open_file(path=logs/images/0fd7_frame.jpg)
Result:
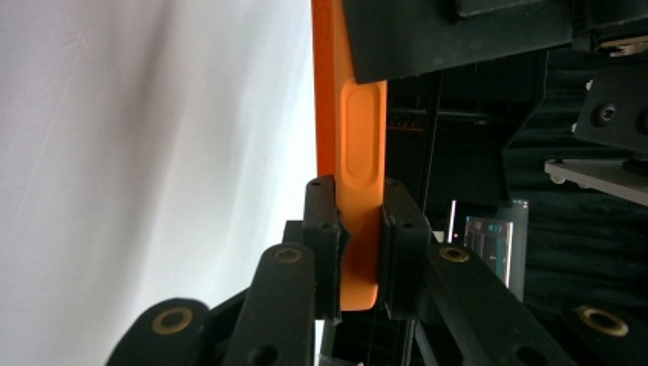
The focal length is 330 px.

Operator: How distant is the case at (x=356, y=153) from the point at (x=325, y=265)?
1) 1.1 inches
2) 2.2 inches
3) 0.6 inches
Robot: 1
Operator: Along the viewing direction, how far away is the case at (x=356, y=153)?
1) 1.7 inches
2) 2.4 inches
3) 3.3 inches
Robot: 3
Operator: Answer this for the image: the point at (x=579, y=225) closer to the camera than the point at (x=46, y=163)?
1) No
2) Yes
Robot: 1
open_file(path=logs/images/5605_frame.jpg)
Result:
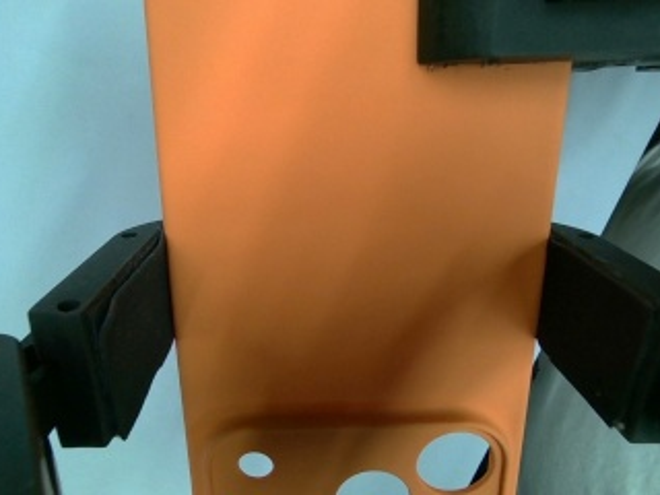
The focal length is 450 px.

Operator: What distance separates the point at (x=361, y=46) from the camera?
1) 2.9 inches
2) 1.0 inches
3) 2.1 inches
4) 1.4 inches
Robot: 1
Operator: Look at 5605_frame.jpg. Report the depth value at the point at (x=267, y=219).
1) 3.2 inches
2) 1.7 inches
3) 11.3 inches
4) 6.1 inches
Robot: 1
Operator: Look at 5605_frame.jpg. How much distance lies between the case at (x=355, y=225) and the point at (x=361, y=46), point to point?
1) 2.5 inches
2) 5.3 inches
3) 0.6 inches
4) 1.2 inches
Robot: 4
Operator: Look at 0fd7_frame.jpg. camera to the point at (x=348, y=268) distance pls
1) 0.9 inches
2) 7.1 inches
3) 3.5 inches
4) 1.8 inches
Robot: 3
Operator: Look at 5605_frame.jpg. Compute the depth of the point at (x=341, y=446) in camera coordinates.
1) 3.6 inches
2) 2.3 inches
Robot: 1
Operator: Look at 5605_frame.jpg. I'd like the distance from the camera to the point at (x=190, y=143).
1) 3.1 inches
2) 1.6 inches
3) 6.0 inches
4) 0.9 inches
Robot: 1
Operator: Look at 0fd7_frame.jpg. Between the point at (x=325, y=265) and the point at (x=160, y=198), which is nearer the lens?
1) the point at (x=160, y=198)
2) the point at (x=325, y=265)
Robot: 2
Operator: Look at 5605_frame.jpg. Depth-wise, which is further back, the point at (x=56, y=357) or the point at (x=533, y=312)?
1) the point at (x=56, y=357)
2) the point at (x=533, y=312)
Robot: 2
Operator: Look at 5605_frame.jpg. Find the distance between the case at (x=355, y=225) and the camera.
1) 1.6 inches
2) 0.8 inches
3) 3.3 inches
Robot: 3
